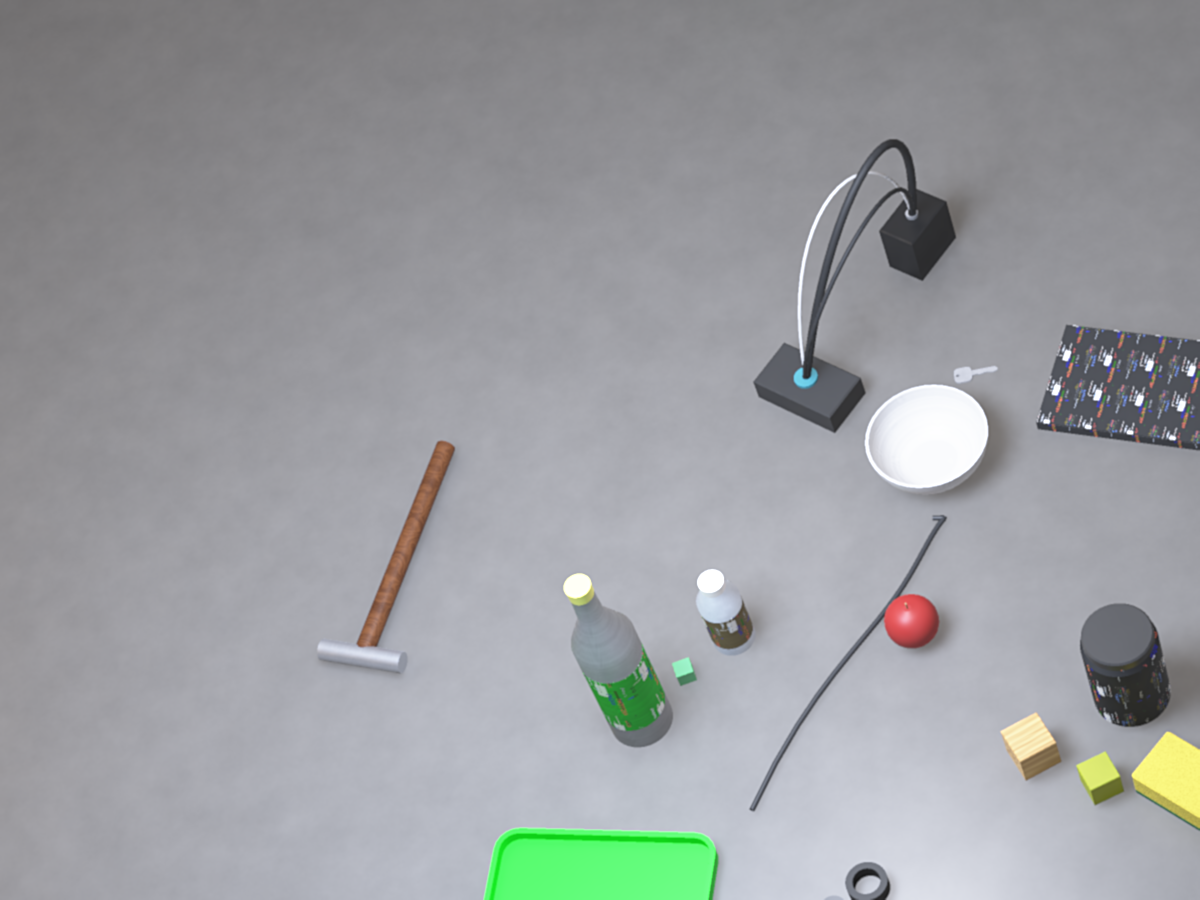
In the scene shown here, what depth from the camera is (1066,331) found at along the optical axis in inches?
165.48

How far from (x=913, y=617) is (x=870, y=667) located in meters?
0.088

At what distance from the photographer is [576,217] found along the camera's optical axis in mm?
4523

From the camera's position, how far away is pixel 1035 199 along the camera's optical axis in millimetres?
4349

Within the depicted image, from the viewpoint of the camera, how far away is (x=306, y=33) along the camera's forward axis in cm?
484.0

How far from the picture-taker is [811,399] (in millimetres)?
4214

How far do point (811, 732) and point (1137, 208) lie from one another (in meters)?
0.822

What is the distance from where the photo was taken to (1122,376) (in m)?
4.145

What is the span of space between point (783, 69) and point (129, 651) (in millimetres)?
1161

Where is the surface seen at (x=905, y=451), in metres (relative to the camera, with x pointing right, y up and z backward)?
(0.371, -0.002, -4.175)

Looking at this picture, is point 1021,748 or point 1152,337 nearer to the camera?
point 1021,748

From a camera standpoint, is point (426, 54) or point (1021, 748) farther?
point (426, 54)

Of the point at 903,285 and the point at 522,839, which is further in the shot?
the point at 903,285

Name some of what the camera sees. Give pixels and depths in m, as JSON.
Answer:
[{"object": "jar", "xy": [1125, 665], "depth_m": 3.782}]

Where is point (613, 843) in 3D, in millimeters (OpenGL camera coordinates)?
(16, -455, -3972)

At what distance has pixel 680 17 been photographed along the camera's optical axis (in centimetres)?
467.7

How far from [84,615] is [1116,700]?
1.337 meters

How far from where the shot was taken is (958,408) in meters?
4.160
